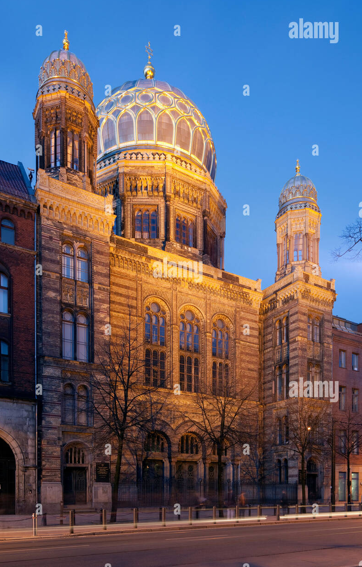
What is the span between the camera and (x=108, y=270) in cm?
4208

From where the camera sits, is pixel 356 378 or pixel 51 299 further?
pixel 356 378

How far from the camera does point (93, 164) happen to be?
44994mm

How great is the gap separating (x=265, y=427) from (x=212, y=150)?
93.4 feet

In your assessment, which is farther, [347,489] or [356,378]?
[356,378]

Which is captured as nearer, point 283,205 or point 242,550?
point 242,550

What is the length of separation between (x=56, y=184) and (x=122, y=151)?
1922 cm

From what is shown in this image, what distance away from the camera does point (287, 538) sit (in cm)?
2023

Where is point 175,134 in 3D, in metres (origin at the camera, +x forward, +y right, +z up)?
(58.04, -0.55, 14.24)

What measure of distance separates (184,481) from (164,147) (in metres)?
30.3

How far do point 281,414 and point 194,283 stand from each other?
45.2ft

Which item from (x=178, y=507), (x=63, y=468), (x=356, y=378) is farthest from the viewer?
(x=356, y=378)

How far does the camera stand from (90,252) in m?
41.2

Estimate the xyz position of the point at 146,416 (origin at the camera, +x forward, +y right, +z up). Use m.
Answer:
(38.16, -2.19, -8.38)

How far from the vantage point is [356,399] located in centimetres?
5854

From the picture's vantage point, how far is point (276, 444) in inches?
2049

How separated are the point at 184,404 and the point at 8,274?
17.6 meters

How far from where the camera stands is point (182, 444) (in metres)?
46.4

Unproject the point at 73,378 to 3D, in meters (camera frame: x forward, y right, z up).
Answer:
(38.26, -6.77, -6.04)

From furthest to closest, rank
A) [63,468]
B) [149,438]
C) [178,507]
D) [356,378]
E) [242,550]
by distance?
[356,378]
[149,438]
[63,468]
[178,507]
[242,550]

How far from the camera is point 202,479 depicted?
1838 inches

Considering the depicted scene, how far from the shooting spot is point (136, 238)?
54914 millimetres

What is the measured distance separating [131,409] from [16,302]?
9.57 metres
